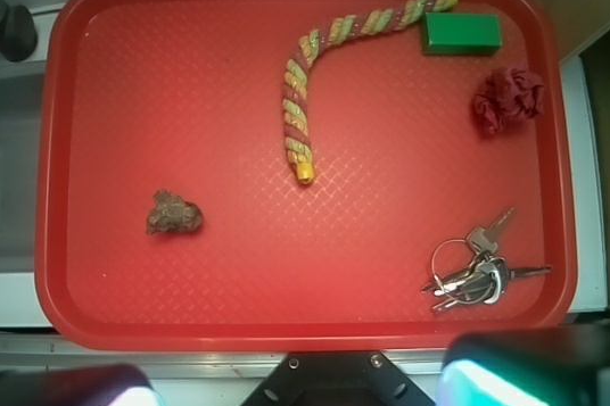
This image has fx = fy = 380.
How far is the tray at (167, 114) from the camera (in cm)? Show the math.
Actual span ≈ 40.5 cm
Opposite edges: (40, 163), (568, 163)
Span in the image = 568 − 40 = 528 px
Depth = focal length × actual span ÷ span in the image = 380 × 40.5 ÷ 528 = 29.1 cm
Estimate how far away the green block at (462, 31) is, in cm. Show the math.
Actual span ≈ 3.3 cm
Opposite edges: (462, 13), (462, 54)
Span in the image = 54 − 13 = 41 px
Depth = focal length × actual span ÷ span in the image = 380 × 3.3 ÷ 41 = 30.6 cm
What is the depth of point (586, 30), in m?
0.25
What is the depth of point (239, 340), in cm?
27.1
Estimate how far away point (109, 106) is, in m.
0.29
